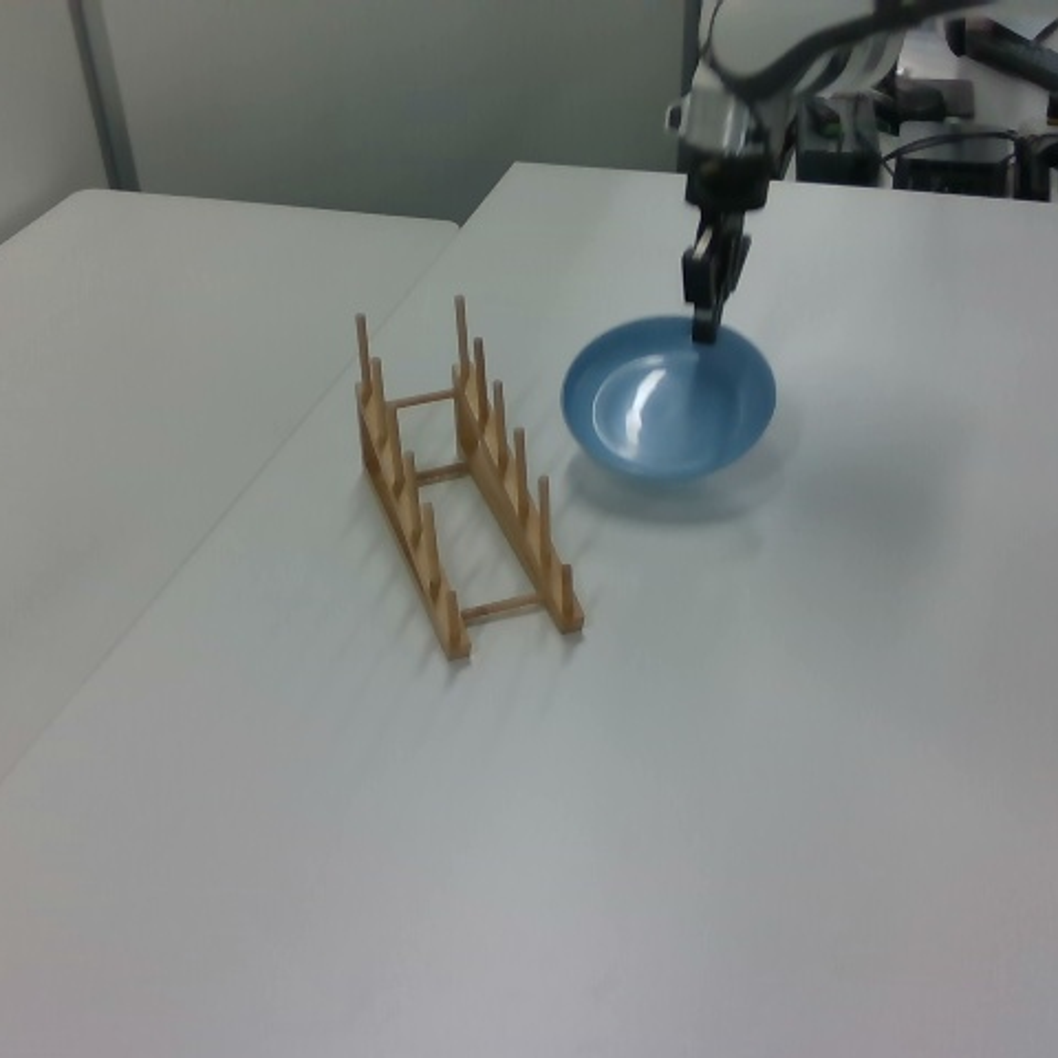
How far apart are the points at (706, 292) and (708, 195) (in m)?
0.090
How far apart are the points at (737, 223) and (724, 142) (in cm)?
9.7
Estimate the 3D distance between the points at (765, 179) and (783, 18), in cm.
21.1
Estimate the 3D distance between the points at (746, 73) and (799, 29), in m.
0.052
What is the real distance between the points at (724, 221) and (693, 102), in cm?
10.9
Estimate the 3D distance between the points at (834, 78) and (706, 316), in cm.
26.0
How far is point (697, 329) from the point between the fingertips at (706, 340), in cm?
2.2
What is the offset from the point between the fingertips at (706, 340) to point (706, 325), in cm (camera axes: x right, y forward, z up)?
-0.5, -2.3, 1.2
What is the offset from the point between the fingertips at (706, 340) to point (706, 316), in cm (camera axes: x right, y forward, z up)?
-0.5, -2.6, 2.0
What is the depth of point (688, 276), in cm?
124.2
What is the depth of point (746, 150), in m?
1.208
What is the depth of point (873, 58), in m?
1.102
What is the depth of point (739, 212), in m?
1.222
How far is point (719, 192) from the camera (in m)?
1.217
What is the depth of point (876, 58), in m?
1.104
